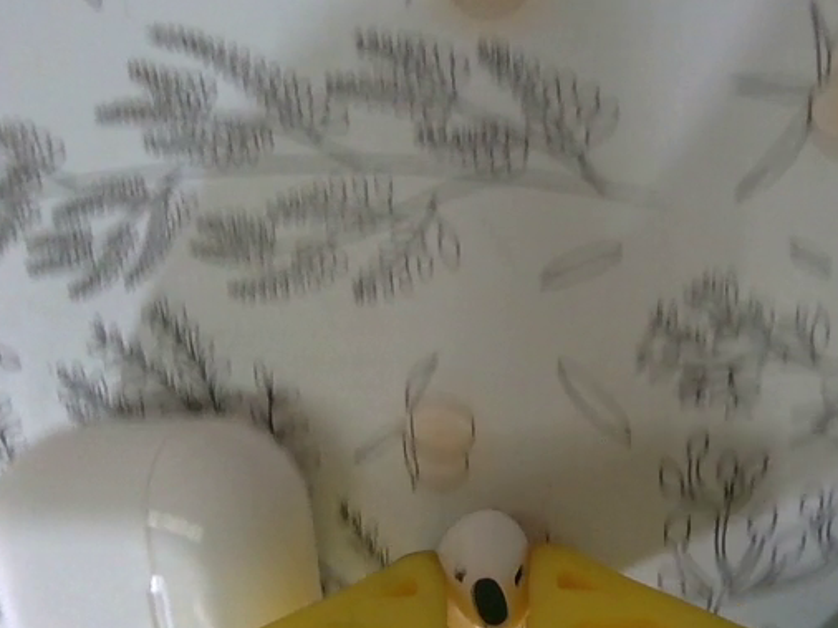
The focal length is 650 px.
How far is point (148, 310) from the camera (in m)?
0.095
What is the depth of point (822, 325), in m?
0.082
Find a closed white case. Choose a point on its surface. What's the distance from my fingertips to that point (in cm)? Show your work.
Where the fingertips would meet: at (485, 587), depth ≈ 9.3 cm
Closed white case: at (149, 549), depth ≈ 7.8 cm
Forward = object depth − fingertip depth = 7.8 − 9.3 = -1.5 cm
Right of the fingertips ≈ -4.1 cm
Down from the fingertips ≈ -1.0 cm
Distance = √(forward² + right² + down²) = √((-1.5)² + (-4.1)² + (-1.0)²) = 4.5 cm
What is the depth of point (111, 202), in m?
0.092
